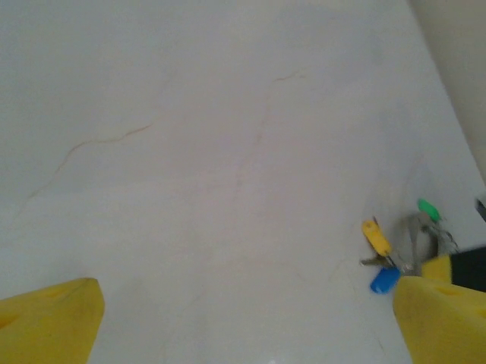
Q1. After a pan to centre the blue tag at pixel 385,278 that goes twice as far as needed, on which side of centre does the blue tag at pixel 385,278 end up, right or left?
A1. left

Q2. Scanning this image right to left, as in Arabic, would you reach the blue tag at pixel 385,278 before or after the centre?
A2. before

